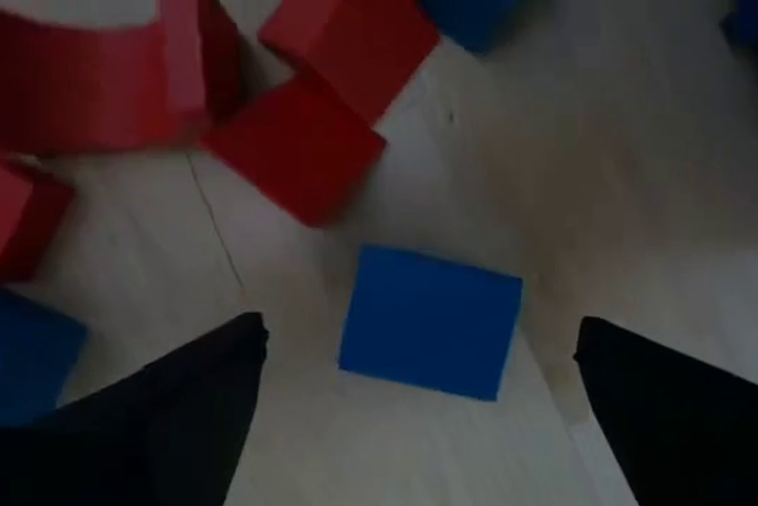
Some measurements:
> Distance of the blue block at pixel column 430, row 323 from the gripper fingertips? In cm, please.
0.5cm
